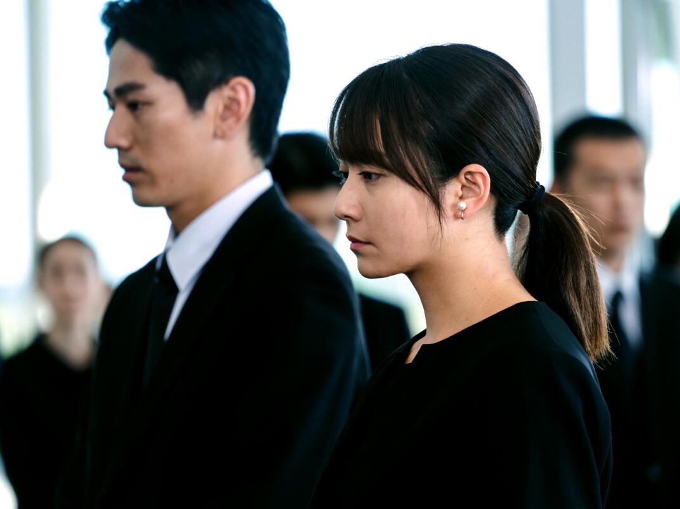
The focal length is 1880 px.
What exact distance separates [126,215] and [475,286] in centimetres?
711

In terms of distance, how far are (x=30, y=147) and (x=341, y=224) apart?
5.09 metres

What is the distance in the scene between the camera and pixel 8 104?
9885mm

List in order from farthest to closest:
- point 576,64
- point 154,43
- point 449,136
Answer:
point 576,64, point 154,43, point 449,136

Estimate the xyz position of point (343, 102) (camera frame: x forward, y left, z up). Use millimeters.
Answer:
(2389, -4, 194)

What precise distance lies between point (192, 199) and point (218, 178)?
6cm

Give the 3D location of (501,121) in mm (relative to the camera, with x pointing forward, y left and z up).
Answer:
(2222, -190, 157)

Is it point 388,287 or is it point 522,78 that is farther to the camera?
point 388,287

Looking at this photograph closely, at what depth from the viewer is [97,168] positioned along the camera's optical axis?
9499mm

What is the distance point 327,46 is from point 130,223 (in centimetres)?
208

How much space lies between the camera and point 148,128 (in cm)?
321

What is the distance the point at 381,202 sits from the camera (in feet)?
7.39

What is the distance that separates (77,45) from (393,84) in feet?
24.9

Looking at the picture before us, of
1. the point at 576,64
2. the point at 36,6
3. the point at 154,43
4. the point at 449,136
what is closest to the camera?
the point at 449,136

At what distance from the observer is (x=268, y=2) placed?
11.3 feet

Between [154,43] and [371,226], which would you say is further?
[154,43]

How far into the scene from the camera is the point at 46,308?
9.92 metres

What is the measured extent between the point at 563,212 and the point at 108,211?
711 centimetres

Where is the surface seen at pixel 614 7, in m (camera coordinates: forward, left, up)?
(7.53, -1.10, 0.99)

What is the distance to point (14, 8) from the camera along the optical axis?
985 centimetres

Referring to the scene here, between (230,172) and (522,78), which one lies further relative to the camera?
(230,172)

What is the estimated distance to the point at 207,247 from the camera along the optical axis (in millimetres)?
3230

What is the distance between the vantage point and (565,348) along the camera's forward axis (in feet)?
6.69
